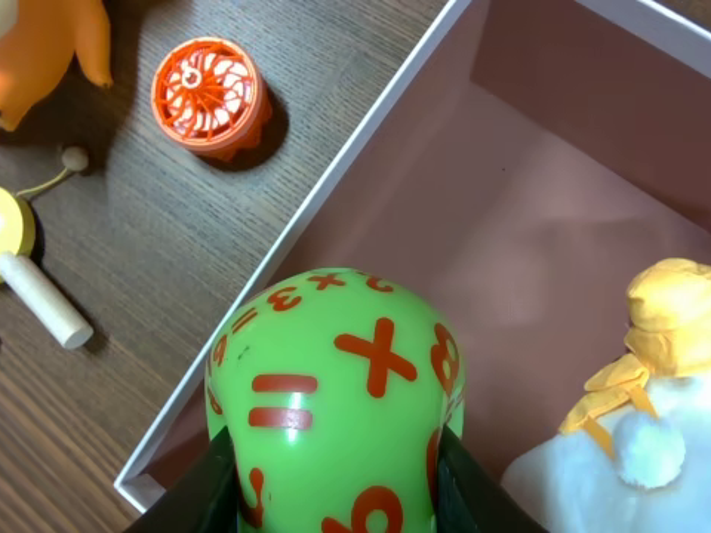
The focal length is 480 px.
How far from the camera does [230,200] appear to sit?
0.758ft

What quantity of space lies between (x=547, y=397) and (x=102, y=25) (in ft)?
0.87

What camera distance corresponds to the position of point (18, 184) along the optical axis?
0.24m

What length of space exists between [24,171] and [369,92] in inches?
7.18

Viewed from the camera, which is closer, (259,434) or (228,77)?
(259,434)

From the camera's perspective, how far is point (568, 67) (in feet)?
0.55

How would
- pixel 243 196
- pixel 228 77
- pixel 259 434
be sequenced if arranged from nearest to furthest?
pixel 259 434, pixel 228 77, pixel 243 196

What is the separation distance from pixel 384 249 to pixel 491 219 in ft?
0.16

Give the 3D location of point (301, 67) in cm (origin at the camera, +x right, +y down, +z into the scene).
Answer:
(-2.6, -9.7, 23.2)

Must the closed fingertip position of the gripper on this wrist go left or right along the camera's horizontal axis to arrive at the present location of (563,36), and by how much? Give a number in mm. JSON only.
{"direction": "right", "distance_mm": 69}

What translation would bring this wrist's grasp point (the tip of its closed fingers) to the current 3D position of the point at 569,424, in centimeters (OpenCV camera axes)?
(8.3, 2.5, 8.8)

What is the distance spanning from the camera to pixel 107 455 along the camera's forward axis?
0.23 metres

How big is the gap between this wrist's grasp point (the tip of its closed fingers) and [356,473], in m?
0.03

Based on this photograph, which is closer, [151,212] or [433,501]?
[433,501]

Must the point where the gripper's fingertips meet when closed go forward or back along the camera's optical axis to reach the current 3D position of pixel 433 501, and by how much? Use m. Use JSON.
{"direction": "back", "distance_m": 0.019}

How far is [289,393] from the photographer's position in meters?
0.07

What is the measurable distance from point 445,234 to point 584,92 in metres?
0.08

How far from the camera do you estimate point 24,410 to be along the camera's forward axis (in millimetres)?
236

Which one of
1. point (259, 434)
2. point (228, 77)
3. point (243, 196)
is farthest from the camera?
point (243, 196)

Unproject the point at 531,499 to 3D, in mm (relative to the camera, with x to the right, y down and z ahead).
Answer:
(62, 82, 170)

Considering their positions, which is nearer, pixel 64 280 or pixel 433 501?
pixel 433 501

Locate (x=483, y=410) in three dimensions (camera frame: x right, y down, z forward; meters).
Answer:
(0.056, 0.063, 0.211)

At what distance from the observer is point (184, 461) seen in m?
0.16

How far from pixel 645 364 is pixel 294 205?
0.516ft

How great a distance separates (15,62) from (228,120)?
3.50 inches

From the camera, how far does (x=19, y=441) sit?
0.772 ft

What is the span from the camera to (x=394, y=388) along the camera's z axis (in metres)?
0.07
